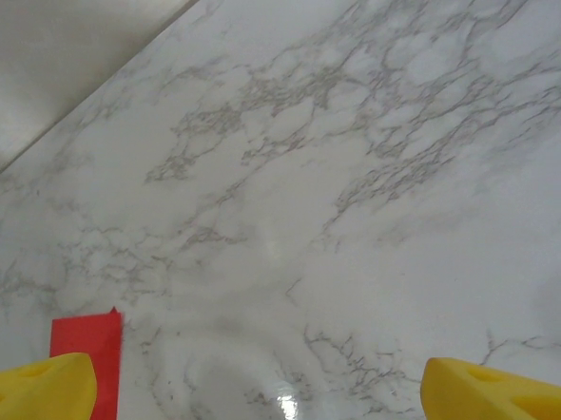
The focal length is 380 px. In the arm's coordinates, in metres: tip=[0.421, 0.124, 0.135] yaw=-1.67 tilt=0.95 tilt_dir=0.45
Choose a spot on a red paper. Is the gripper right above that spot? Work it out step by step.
Red paper: pixel (92, 334)
Where the gripper would land: (402, 369)
Offset right in the image ≈ -0.274 m
Offset up in the image ≈ 0.027 m
Image right, in the arm's axes = (cos(yaw), sin(yaw)) = (cos(-1.67), sin(-1.67)) = (-0.099, -0.995)
Image up, in the arm's axes = (-sin(yaw), cos(yaw)) = (0.995, -0.099)
Move = offset right × image right + offset up × image up = -0.274 × (-0.099, -0.995) + 0.027 × (0.995, -0.099) = (0.054, 0.270) m
Goal = tip + move = (0.421, 0.124) + (0.054, 0.270) = (0.475, 0.394) m
Length of the move = √(0.054² + 0.270²) = 0.275 m
Lined up (within 0.02 m)? 0.275 ≥ 0.02, so no
